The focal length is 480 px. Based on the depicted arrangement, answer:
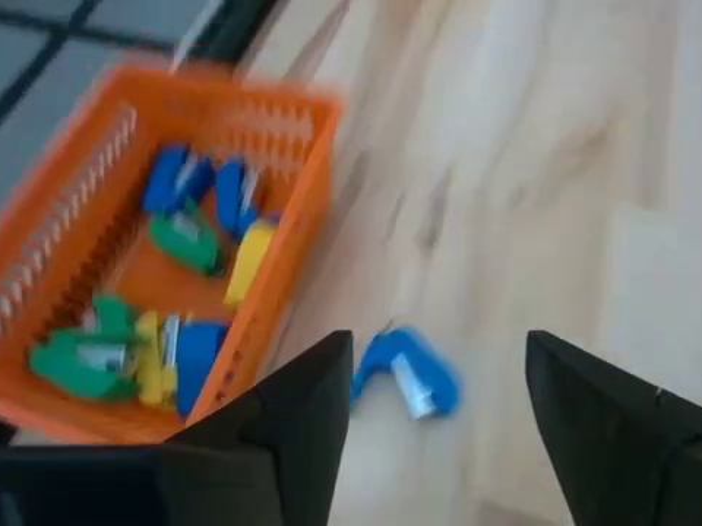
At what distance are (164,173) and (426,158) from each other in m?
0.13

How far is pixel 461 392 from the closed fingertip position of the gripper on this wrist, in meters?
0.10

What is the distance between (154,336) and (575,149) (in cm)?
21.9

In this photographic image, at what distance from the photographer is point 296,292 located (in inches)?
8.87

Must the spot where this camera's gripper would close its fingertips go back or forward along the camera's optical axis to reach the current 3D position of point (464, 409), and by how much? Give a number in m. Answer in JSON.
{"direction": "forward", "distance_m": 0.082}

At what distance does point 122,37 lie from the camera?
1.70 m

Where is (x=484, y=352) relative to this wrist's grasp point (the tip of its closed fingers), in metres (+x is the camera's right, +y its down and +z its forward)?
(0.036, 0.019, 0.091)

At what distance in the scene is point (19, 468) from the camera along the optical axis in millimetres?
37

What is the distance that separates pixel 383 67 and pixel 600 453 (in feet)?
0.84

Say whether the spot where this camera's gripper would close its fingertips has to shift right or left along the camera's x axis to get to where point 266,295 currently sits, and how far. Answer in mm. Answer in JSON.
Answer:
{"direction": "left", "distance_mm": 53}

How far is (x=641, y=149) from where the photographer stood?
230 mm

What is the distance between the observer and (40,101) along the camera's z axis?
1.61m

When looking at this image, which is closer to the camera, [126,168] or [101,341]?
[101,341]

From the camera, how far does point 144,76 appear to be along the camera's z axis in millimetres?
227

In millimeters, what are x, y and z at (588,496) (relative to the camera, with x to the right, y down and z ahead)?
(40, 39, 75)

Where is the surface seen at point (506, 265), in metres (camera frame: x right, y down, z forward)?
(0.073, 0.001, 0.215)

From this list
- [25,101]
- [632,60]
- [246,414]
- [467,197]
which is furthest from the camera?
[25,101]

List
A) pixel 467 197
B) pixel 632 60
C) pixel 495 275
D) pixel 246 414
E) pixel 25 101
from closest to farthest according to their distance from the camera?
pixel 246 414
pixel 495 275
pixel 467 197
pixel 632 60
pixel 25 101

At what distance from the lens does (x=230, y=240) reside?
0.780 feet

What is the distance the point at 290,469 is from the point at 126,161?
215 millimetres

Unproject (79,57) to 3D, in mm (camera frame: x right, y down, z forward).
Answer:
(-902, -688, 1680)

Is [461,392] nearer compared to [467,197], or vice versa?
[461,392]

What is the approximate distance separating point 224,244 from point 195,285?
0.078 ft

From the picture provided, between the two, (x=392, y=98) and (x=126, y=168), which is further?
(x=392, y=98)

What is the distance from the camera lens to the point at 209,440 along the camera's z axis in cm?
6.0

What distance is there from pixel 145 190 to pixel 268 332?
10.6cm

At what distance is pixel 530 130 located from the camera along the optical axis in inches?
9.68
